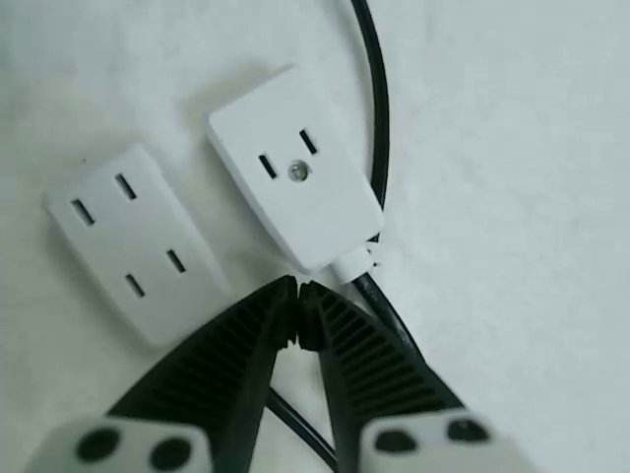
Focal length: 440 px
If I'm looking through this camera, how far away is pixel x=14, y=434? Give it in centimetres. 13.7 centimetres
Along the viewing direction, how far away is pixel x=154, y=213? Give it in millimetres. 133 millimetres
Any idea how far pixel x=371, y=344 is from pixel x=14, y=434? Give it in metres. 0.119 metres
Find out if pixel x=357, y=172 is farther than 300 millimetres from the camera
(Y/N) N
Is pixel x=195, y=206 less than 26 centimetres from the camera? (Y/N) Y
